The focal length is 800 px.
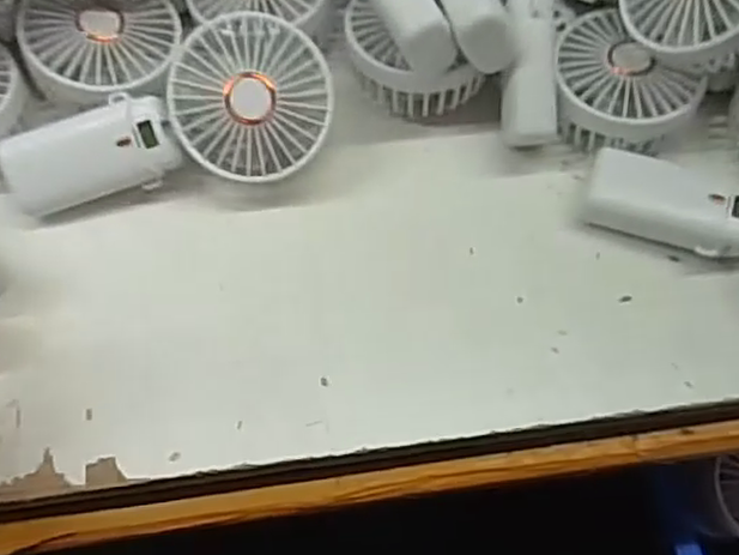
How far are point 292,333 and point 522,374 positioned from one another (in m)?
0.12

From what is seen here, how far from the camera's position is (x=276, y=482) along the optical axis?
41.2cm

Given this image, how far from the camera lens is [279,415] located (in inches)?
16.26

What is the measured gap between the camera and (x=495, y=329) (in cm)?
43.5

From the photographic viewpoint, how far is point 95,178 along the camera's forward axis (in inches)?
17.75

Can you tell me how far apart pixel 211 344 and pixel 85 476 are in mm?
91

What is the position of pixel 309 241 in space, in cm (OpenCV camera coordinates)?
(-3.3, -1.8, 45.5)

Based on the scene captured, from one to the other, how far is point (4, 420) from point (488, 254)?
0.27 m

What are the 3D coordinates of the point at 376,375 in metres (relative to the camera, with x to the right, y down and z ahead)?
(0.004, 0.053, 0.421)

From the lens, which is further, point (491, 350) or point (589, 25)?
point (589, 25)

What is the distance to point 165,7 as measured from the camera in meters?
0.49

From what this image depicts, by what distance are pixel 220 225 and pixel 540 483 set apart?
0.968 feet

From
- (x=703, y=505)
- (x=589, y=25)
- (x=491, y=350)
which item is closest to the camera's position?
(x=491, y=350)

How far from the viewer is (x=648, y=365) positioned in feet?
1.40

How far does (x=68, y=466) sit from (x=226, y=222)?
15.6cm

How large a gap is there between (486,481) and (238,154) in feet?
0.73

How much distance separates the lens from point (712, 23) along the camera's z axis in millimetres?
411

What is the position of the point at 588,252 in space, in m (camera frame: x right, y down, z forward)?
(0.126, -0.013, 0.457)

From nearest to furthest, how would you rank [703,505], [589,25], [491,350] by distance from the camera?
[491,350], [589,25], [703,505]

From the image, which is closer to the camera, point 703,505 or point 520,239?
point 520,239

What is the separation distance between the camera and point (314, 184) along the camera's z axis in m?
0.47

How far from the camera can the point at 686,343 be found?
431mm
